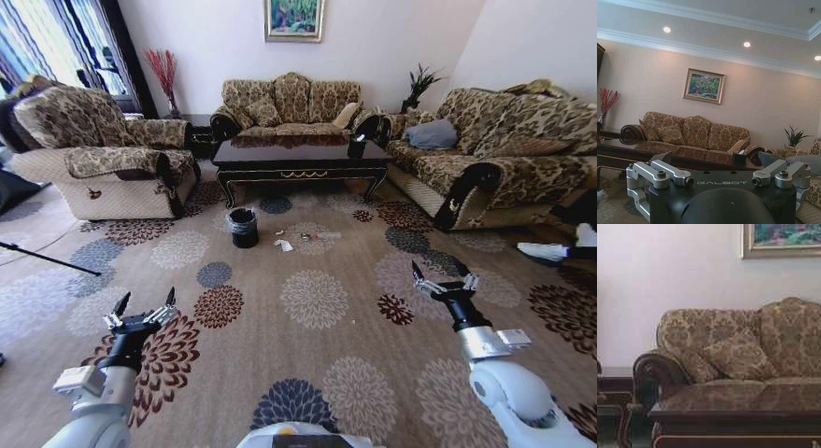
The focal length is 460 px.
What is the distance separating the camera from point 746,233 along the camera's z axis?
3.90 m

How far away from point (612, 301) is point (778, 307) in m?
1.36

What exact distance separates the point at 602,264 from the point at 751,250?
1233mm

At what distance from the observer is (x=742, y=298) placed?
391.4cm

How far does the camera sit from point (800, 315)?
3646mm

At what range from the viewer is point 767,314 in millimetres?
3674

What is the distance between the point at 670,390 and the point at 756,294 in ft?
5.39

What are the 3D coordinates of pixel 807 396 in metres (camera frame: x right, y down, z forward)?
(0.445, 0.278, 2.143)

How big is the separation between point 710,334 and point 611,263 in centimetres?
106.9

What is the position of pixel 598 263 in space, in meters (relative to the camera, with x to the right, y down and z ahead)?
(-0.927, -0.608, 3.888)

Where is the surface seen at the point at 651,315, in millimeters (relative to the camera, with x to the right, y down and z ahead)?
(-489, -167, 3900)

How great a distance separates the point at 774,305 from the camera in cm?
375.5

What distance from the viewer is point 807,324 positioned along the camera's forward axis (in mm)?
3626

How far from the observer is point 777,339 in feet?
11.81

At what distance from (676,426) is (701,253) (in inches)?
93.03

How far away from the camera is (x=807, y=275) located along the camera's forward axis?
154.41 inches

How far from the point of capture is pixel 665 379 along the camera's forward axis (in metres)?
2.97
